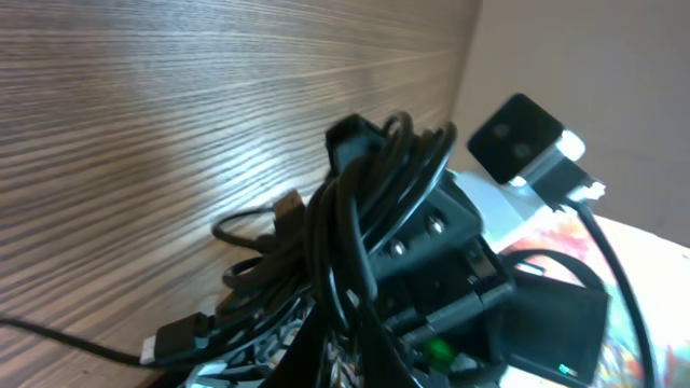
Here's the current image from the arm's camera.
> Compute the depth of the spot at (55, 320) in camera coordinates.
201 millimetres.
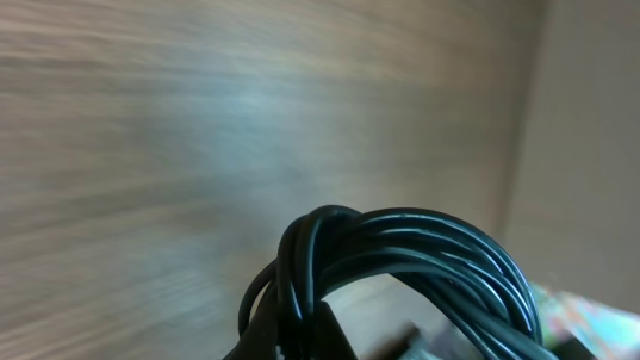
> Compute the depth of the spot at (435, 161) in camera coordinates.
497 millimetres.
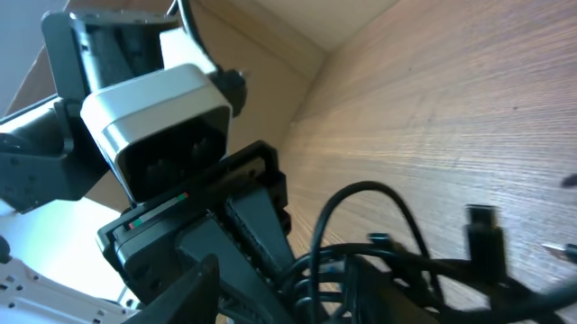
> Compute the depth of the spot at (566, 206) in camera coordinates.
187 millimetres.
